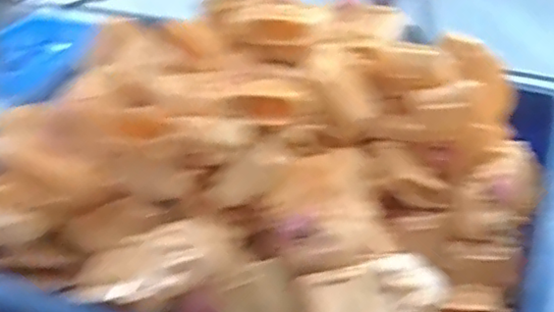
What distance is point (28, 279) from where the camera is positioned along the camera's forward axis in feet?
1.61

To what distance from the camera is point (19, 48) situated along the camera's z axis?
1.25 metres

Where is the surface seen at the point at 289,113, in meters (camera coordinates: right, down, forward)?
(0.011, -0.032, 0.487)

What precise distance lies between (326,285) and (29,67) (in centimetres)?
94.3

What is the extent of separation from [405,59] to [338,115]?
0.08 meters

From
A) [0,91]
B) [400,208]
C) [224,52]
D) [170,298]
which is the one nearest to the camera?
[170,298]

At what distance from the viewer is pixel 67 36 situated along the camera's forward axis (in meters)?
1.28

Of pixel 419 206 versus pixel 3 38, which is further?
pixel 3 38

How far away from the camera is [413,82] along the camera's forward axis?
1.803 ft

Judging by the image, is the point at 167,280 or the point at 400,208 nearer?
the point at 167,280

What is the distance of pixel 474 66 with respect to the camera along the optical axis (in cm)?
60.2

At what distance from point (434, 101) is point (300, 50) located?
0.478ft

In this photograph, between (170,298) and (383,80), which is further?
(383,80)

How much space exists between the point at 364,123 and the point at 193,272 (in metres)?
0.20

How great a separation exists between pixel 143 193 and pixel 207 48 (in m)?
0.15

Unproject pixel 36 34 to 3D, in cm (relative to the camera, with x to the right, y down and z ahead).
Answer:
(-43.1, -21.9, 128.1)

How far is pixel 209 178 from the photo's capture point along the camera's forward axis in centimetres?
48.8

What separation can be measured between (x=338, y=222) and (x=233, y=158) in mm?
94

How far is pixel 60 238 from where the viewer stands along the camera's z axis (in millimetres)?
514

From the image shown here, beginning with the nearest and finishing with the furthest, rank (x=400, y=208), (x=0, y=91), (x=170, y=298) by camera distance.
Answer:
(x=170, y=298) < (x=400, y=208) < (x=0, y=91)

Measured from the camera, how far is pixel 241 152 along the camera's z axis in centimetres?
47.6

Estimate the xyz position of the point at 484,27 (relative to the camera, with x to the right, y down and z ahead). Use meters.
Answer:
(0.415, -0.259, 1.201)

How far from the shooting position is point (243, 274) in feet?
1.48
